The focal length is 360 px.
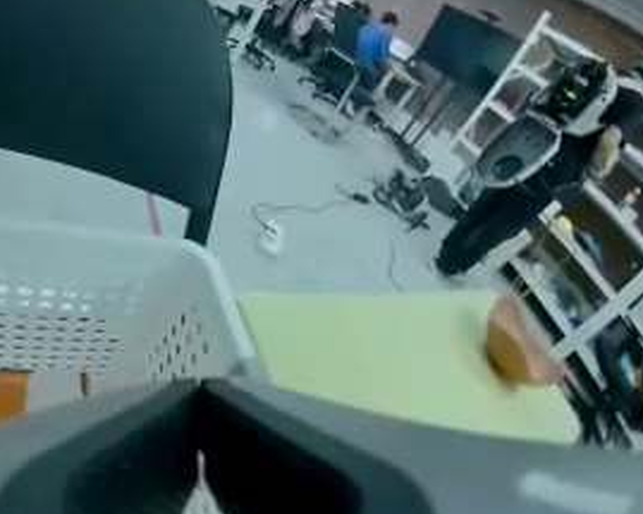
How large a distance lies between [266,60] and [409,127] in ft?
6.039

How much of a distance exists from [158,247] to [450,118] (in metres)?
4.385

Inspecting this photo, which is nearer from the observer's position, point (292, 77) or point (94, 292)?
point (94, 292)

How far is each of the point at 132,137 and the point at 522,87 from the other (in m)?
4.210

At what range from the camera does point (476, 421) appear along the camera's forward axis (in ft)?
2.210

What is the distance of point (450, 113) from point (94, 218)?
4048 mm

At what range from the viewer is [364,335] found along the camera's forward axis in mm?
620

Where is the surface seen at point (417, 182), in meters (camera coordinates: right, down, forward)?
(0.741, -0.546, 2.823)

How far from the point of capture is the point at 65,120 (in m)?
0.182

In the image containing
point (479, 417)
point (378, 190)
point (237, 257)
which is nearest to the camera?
point (479, 417)

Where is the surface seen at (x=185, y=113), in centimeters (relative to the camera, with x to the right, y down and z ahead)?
(-9.4, -10.4, 23.2)

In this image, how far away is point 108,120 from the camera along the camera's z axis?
7.90 inches

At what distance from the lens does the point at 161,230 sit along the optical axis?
1.078 metres

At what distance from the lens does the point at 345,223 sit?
194.5 cm

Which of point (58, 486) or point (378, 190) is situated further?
point (378, 190)

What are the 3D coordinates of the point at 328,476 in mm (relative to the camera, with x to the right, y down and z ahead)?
(4, 48, 76)

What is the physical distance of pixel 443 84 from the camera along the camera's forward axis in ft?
13.086

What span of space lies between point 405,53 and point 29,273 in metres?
4.896

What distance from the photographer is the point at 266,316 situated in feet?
1.655

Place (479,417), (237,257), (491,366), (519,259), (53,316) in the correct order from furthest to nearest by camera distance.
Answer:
(519,259) → (237,257) → (491,366) → (479,417) → (53,316)

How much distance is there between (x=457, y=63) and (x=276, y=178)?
3009mm

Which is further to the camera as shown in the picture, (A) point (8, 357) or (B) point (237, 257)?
(B) point (237, 257)

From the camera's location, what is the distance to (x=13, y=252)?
0.504 feet
